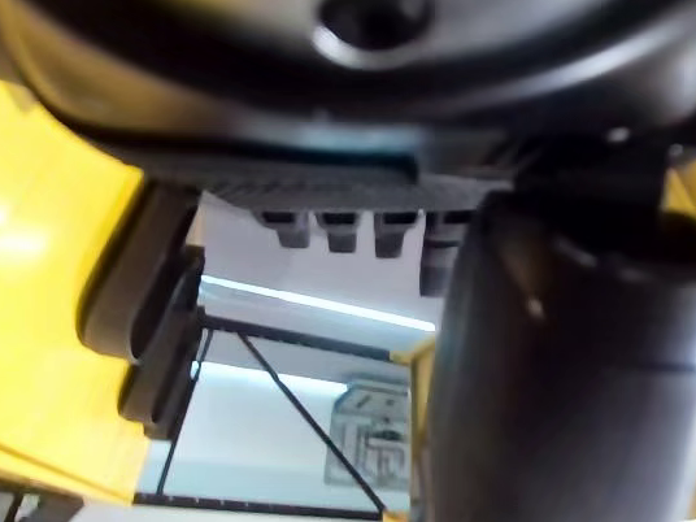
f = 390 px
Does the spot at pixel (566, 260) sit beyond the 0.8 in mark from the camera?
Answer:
yes
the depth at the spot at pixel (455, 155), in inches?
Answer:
2.1 in
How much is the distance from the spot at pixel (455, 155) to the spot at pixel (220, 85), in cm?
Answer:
3.1 cm
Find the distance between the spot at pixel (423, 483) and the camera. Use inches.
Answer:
2.8 in
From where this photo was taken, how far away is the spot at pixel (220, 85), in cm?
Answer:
4.8 cm
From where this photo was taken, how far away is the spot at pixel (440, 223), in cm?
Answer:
9.8 cm
